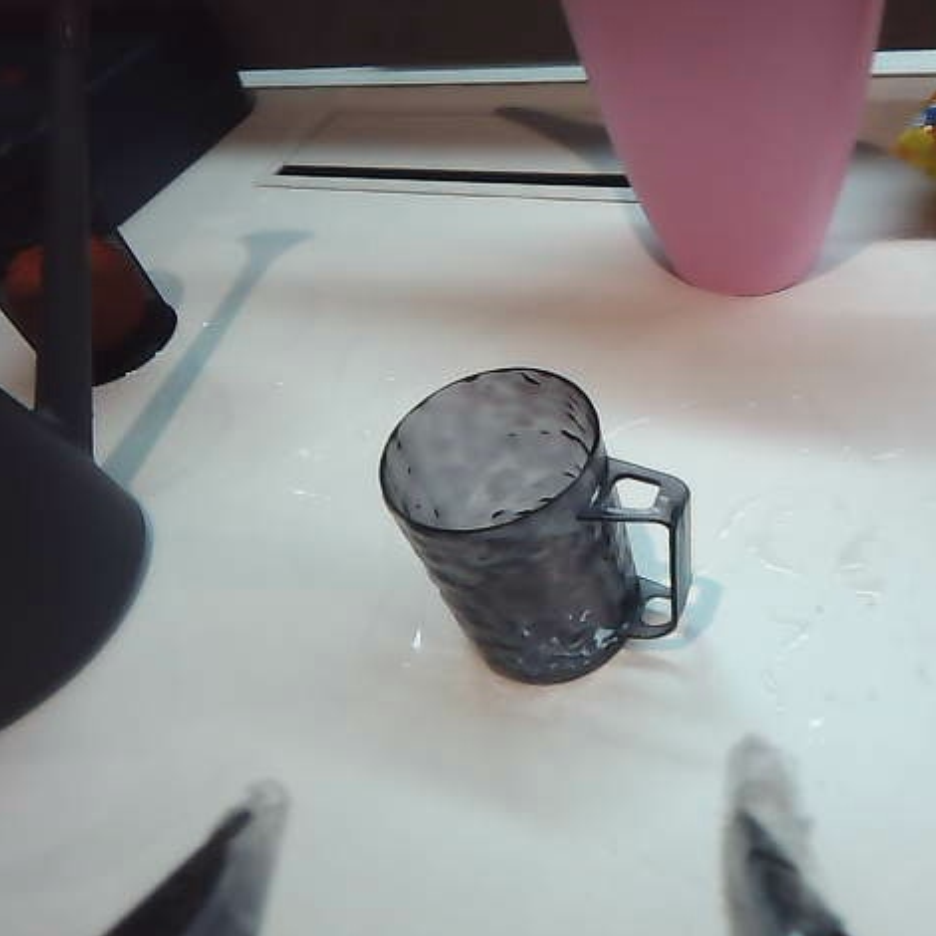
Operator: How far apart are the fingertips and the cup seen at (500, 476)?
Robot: Right now, the cup seen at (500, 476) is 0.244 meters from the gripper tips.
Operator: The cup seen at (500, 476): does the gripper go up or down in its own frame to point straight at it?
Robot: For pointing at the cup seen at (500, 476), the required vertical shift in the end effector's frame is down.
